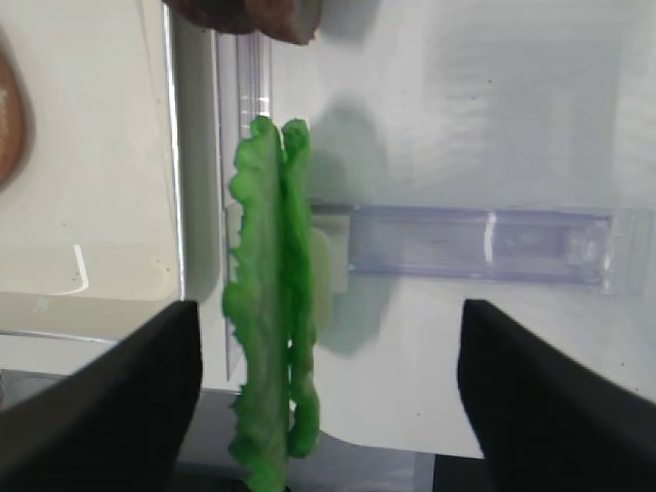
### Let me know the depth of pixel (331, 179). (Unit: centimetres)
From the viewpoint of this photo, pixel (331, 179) is 22.9 centimetres away.

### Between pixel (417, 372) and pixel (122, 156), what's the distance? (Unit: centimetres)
The distance from pixel (417, 372) to pixel (122, 156) is 17.6 centimetres.

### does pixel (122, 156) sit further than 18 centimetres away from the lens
yes

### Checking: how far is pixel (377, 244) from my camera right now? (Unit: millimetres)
Pixel (377, 244) has a depth from the camera of 234 millimetres.

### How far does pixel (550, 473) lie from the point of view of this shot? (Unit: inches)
The distance between the lens and pixel (550, 473) is 3.0 inches.

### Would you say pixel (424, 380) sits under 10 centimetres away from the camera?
no

